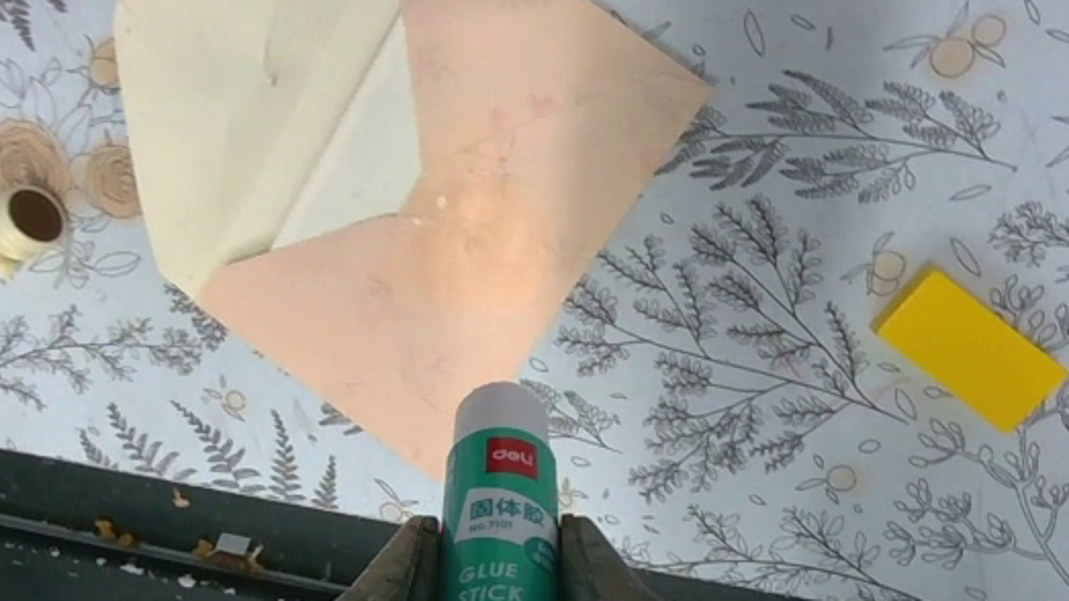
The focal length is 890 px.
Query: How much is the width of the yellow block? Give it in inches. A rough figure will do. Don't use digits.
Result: One inch.
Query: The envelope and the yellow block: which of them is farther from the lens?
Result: The envelope.
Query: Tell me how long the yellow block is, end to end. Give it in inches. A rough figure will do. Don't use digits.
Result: Two inches.
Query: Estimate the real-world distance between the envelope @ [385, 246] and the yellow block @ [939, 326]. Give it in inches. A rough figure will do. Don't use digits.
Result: Seven inches.
